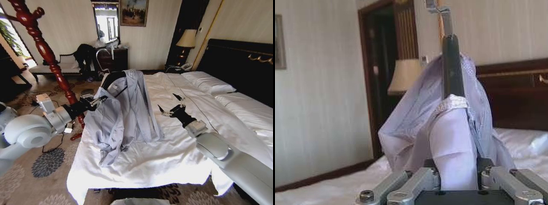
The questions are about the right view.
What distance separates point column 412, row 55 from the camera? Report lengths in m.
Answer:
~3.214 metres
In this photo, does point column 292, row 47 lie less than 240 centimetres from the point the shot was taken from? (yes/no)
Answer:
no
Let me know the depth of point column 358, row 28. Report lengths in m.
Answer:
~4.075 metres
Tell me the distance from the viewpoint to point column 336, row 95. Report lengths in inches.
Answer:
~153.5 inches
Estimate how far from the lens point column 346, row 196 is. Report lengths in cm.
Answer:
~149.3 centimetres
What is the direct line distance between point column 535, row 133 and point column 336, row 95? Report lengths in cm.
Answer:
~265.9 centimetres
